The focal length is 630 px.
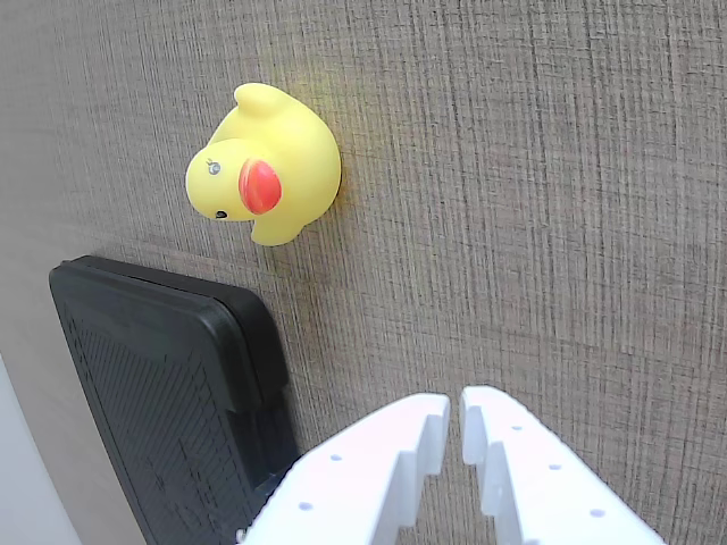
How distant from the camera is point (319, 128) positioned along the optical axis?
0.15m

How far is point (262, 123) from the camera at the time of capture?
0.14 metres

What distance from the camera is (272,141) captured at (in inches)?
5.59
